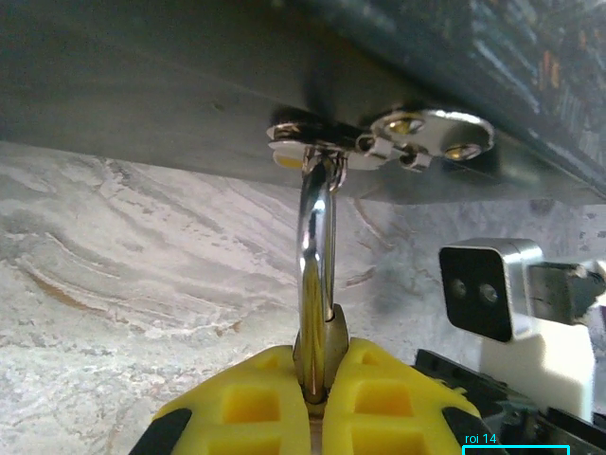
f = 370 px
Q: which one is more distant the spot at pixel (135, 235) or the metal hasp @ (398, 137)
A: the spot at pixel (135, 235)
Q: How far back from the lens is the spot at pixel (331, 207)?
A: 6.8 cm
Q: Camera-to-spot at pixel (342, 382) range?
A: 7.0 cm
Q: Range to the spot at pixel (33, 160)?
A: 9.9 cm
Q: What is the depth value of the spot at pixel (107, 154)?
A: 10.2 cm
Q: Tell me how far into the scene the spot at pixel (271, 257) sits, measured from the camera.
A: 15.7 cm
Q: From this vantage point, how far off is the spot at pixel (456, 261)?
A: 17.3 cm
